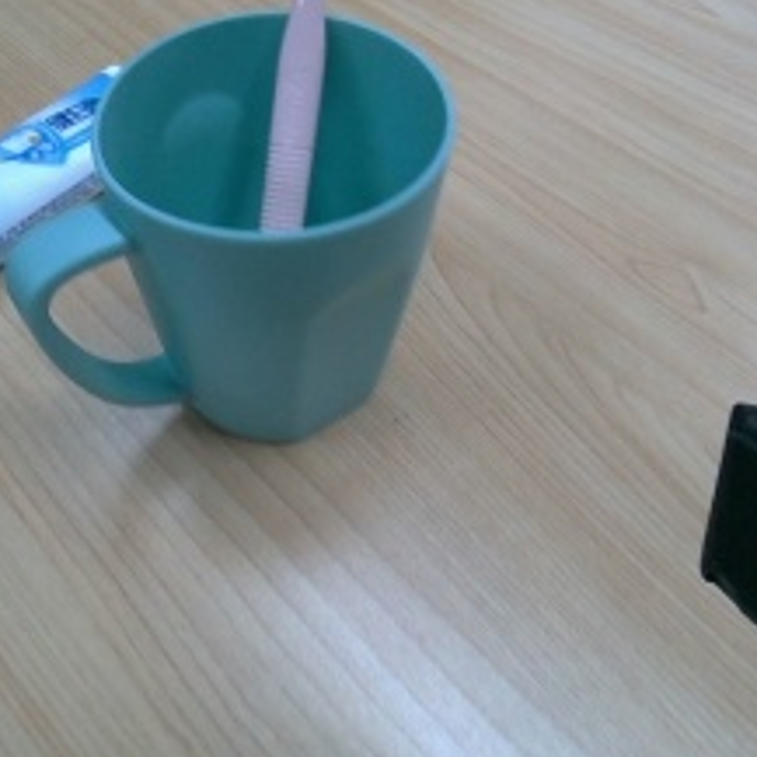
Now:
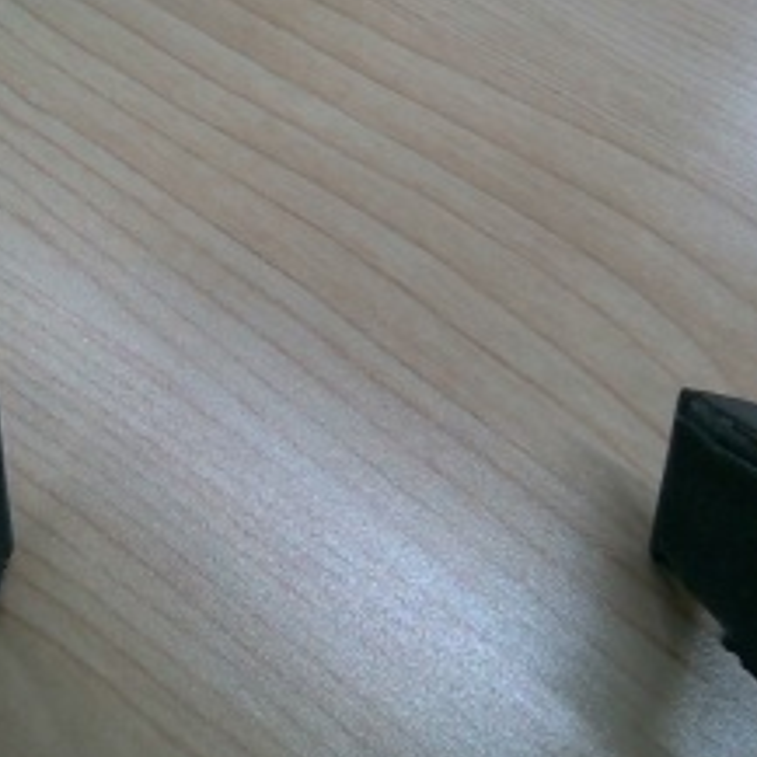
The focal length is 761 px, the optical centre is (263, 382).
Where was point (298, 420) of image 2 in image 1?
out of view
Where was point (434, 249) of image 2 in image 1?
out of view
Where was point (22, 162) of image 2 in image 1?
out of view
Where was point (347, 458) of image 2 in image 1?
out of view
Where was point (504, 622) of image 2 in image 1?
out of view
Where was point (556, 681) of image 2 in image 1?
out of view
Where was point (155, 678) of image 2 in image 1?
out of view
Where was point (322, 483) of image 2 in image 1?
out of view
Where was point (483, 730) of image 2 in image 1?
out of view
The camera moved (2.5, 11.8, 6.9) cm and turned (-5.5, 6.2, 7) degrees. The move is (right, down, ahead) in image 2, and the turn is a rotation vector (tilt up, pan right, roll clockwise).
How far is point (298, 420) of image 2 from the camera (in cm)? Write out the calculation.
In image 1: out of view, so can't triangulate
Depth ~ 10.9 cm
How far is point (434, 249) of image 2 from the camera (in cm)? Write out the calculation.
In image 1: out of view, so can't triangulate
Depth ~ 12.3 cm
